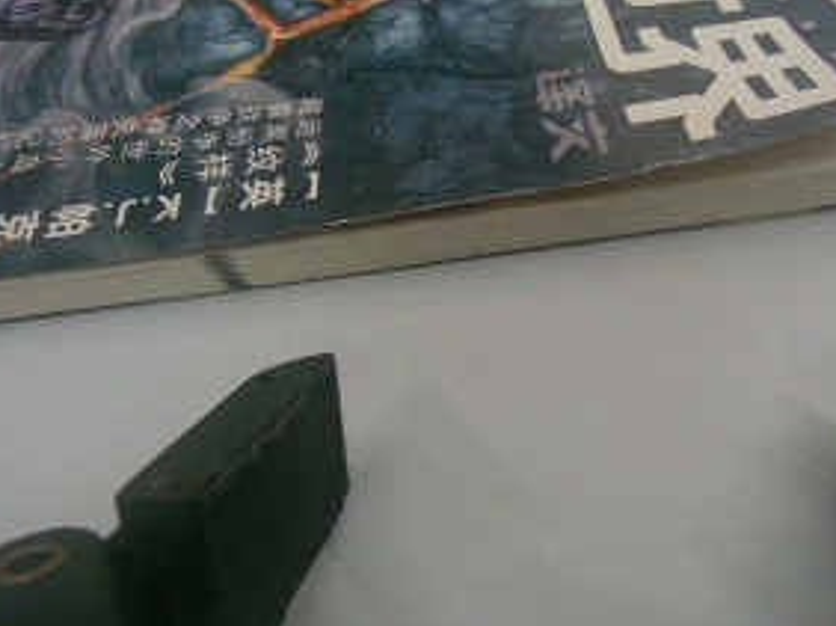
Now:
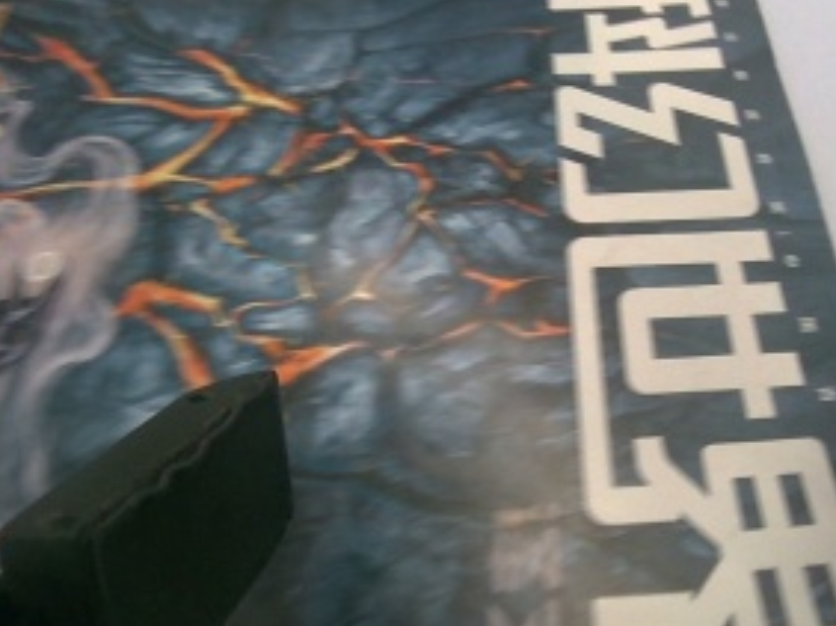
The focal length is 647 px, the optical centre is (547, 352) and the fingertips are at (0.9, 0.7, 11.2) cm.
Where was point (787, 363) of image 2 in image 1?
out of view
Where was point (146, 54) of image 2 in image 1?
out of view
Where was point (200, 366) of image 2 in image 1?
[266, 15]
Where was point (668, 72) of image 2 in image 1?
out of view
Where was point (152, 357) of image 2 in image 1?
[222, 12]
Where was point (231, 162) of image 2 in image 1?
out of view
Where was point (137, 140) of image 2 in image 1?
out of view
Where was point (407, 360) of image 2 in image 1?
[443, 1]
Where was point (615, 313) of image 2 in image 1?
out of view
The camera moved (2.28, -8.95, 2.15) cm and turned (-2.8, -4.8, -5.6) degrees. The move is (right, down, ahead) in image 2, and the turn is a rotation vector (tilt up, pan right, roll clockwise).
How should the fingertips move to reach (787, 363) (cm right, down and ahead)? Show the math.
Match in image 1: out of view, so can't triangulate
Depth ~ 11.9 cm
Right of the camera = (x - centre x) * depth / focal length = (787 - 547) * 11.9 / 647 = 4.4 cm
Down from the camera = (y - centre y) * depth / focal length = (363 - 352) * 11.9 / 647 = 0.2 cm
From the fingertips = (right, down, depth) - fingertips = (4.4, 0.2, 11.9) - (0.9, 0.7, 11.2) = (3.5, -0.5, 0.7) cm
Would the fingertips close on that exact spot? maybe
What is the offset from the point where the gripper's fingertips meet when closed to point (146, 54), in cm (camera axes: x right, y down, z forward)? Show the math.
Match in image 1: out of view, so can't triangulate
Depth ~ 16.1 cm
Right of the camera = (x - centre x) * depth / focal length = (146 - 547) * 16.1 / 647 = -10.0 cm
Down from the camera = (y - centre y) * depth / focal length = (54 - 352) * 16.1 / 647 = -7.4 cm
From the fingertips = (right, down, depth) - fingertips = (-10.0, -7.4, 16.1) - (0.9, 0.7, 11.2) = (-10.9, -8.1, 4.9) cm
Would the fingertips close on that exact spot? no
